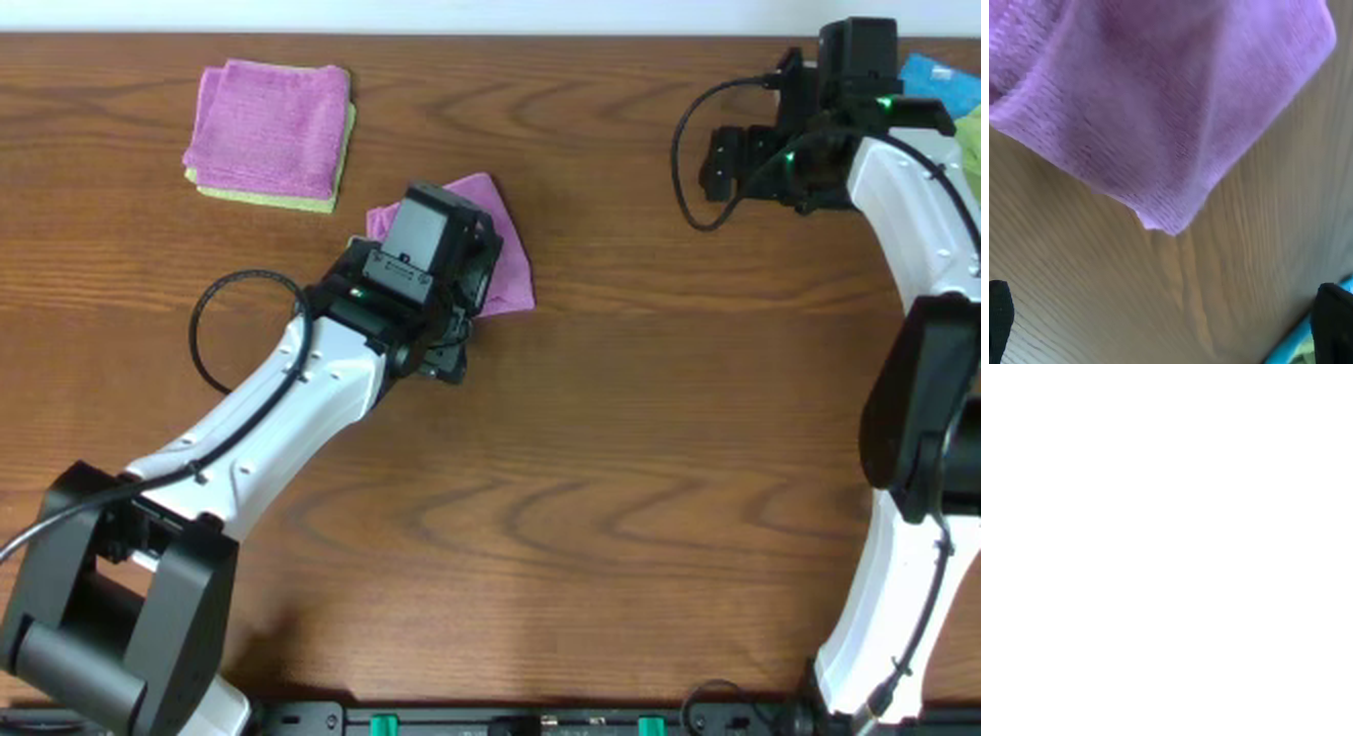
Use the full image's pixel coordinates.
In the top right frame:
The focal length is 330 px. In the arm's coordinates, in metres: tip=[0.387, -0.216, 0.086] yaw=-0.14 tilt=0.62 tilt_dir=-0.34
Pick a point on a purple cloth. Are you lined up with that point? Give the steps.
Purple cloth: pixel (1147, 112)
Going straight down, the gripper lands at: (1044, 162)
Offset right in the image ≈ 0.046 m
Offset up in the image ≈ 0.023 m
Image right, in the arm's axes = (cos(yaw), sin(yaw)) = (cos(-0.14), sin(-0.14)) = (0.990, -0.140)
Image up, in the arm's axes = (-sin(yaw), cos(yaw)) = (0.140, 0.990)
Move = offset right × image right + offset up × image up = 0.046 × (0.990, -0.140) + 0.023 × (0.140, 0.990) = (0.049, 0.016) m
Target = tip + move = (0.387, -0.216) + (0.049, 0.016) = (0.436, -0.200) m
Length of the move = √(0.049² + 0.016²) = 0.052 m
Lined up (within 0.02 m)? 0.052 ≥ 0.02, so no
